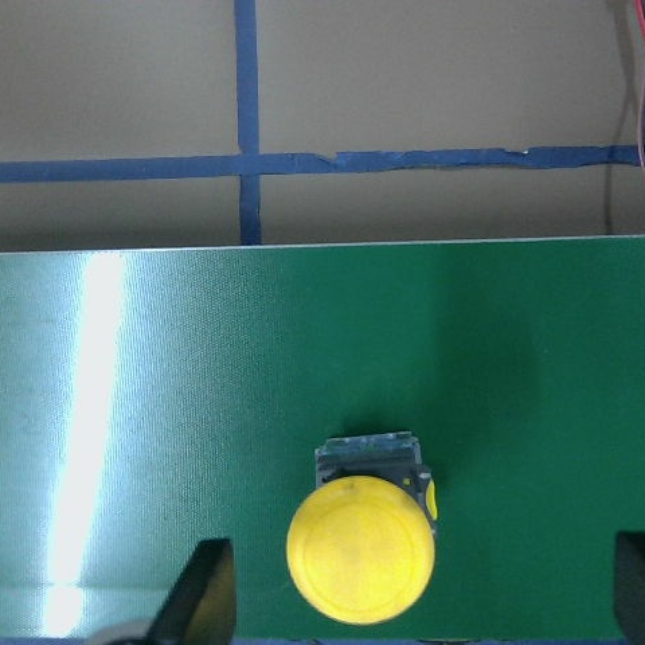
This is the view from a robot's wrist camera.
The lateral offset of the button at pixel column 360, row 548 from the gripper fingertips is 1.5 cm to the left.
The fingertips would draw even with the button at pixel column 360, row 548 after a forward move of 1.0 cm.
